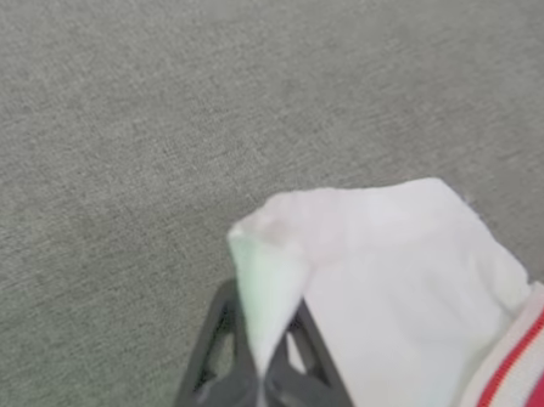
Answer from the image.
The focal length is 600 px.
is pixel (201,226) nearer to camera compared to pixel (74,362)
No

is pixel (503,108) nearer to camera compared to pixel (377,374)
No

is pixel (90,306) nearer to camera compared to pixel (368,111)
Yes

